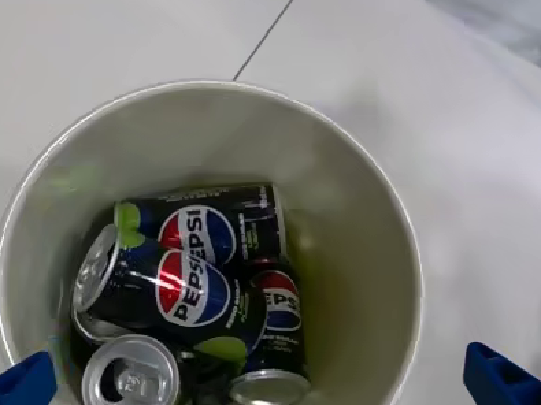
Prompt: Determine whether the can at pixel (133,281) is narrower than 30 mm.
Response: no

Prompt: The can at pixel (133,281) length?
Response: 111 mm

